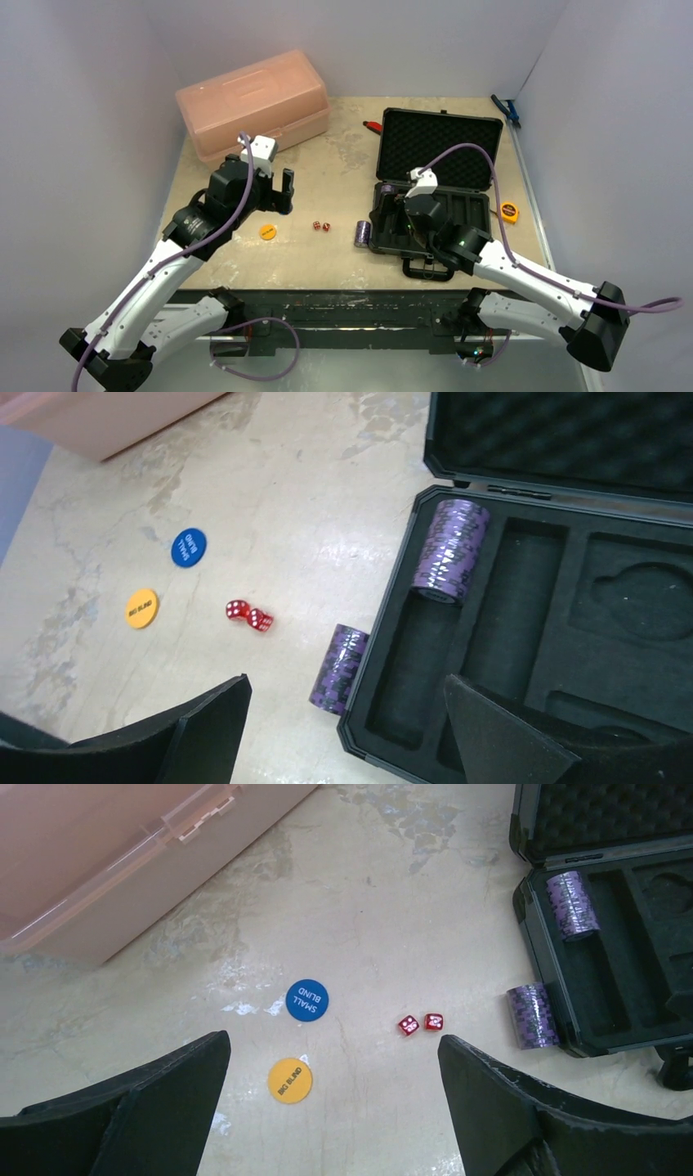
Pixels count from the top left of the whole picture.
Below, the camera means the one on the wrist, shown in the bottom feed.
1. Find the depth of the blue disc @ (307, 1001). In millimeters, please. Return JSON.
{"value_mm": 405}
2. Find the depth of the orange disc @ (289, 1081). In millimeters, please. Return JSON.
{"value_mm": 384}
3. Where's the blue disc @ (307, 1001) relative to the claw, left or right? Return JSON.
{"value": "left"}
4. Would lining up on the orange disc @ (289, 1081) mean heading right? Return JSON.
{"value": false}
